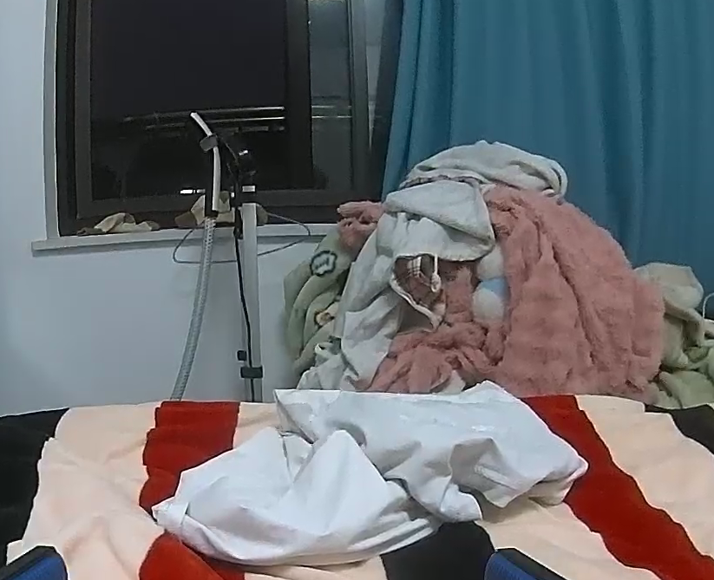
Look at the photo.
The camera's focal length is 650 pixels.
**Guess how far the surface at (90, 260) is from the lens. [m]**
It's 1.81 metres away.

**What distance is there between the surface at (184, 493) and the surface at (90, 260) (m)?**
Roughly 1.49 metres.

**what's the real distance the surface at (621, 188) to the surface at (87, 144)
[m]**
roughly 1.66 metres

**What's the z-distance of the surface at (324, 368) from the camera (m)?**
1.43 metres.

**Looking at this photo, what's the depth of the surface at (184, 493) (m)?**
0.49 metres or so.

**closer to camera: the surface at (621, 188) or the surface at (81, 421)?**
The surface at (81, 421) is nearer the lens.

